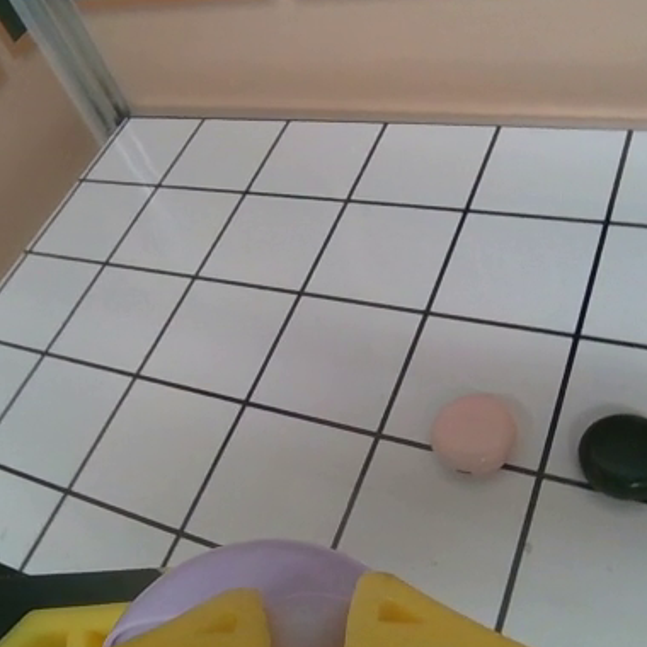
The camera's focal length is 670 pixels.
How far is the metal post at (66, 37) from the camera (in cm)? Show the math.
Physical size ≈ 5.2 cm
Endpoints: (42, 52), (84, 26)
Size in the image = √((84 - 42)² + (52 - 26)²) = 49 px
Depth = focal length · physical size / size in the image = 670 · 5.2 / 49 = 71.1 cm
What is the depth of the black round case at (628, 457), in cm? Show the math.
Physical size ≈ 4.7 cm
Endpoints: (628, 414), (628, 499)
Size in the image = 499 - 414 = 85 px
Depth = focal length · physical size / size in the image = 670 · 4.7 / 85 = 37.0 cm
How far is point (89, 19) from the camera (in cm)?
69.6
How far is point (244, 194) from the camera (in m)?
0.604
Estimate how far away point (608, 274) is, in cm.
44.5
